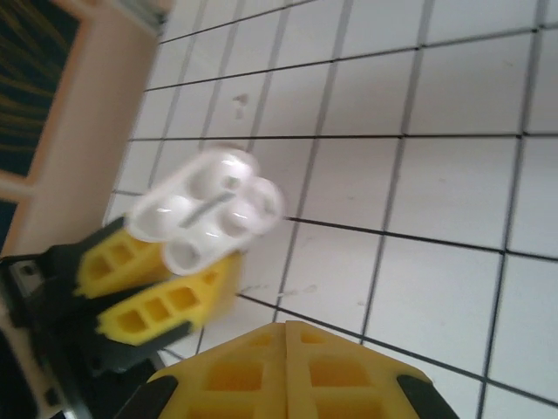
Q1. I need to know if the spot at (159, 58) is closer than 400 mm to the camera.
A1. no

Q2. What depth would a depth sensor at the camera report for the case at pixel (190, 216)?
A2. roughly 145 mm

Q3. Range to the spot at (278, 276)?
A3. roughly 387 mm

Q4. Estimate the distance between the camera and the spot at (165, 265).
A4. roughly 165 mm

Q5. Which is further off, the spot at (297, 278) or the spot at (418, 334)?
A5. the spot at (297, 278)

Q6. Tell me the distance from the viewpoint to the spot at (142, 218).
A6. roughly 140 mm

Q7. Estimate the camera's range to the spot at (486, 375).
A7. roughly 261 mm

